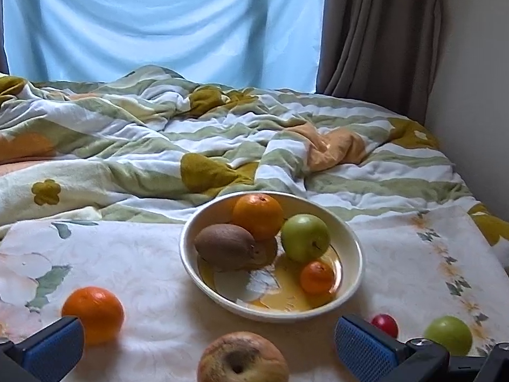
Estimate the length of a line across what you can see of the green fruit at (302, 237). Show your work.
Actual span: about 5.2 cm
Edge pixels: (282, 246), (327, 228)
Apparent span = sqrt((327 - 282)^2 + (246 - 228)^2) = 48 px
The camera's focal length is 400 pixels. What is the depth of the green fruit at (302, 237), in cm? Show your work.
Distance from the camera = focal length * actual span / apparent span = 400 * 5.2 / 48 = 43.3 cm
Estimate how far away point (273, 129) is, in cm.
109.3
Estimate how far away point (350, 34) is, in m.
1.295
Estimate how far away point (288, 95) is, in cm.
132.2
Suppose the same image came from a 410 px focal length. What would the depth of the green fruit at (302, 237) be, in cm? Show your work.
Distance from the camera = focal length * actual span / apparent span = 410 * 5.2 / 48 = 44.4 cm
